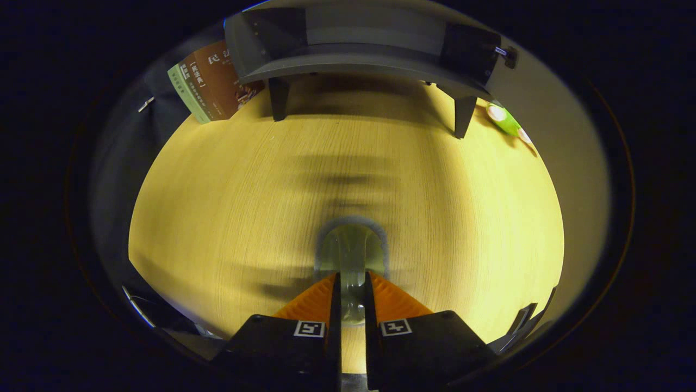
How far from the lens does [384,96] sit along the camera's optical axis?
30.2 centimetres

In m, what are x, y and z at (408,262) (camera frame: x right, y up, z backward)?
(0.059, -0.073, -0.175)

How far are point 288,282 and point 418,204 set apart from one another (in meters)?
0.181

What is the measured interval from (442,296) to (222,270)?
27.0 centimetres

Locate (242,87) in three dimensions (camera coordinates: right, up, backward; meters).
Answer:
(-0.265, 0.317, -0.270)

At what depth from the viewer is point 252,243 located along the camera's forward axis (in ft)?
0.604

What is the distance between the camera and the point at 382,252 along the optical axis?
0.576ft

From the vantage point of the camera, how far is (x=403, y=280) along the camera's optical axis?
16.7 centimetres

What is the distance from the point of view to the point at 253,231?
0.625 ft

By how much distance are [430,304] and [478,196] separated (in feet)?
0.574

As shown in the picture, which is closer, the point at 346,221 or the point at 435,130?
the point at 346,221

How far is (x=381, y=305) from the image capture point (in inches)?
3.72

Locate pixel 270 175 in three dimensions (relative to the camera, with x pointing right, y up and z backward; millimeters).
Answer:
(-113, 43, -222)

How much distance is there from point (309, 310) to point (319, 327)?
2.4cm

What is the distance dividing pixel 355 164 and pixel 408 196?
0.083m

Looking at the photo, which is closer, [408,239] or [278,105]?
[408,239]

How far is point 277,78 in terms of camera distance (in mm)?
194

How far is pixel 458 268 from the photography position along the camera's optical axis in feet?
0.557

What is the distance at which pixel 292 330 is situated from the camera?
0.061 metres

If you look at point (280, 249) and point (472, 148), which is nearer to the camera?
point (280, 249)

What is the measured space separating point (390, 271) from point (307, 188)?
0.147m
